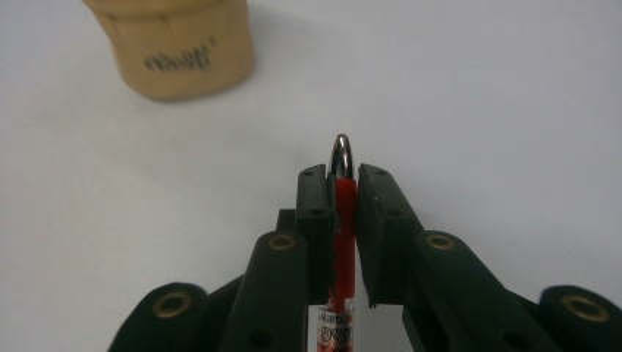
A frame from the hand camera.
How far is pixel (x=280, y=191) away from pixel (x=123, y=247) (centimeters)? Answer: 8.2
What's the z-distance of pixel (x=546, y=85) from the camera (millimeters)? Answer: 197
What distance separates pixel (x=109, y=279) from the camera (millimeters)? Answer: 149
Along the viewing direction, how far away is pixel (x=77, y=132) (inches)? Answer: 7.4
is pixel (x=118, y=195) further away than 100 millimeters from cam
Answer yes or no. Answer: Yes
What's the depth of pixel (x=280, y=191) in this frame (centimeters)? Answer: 16.8
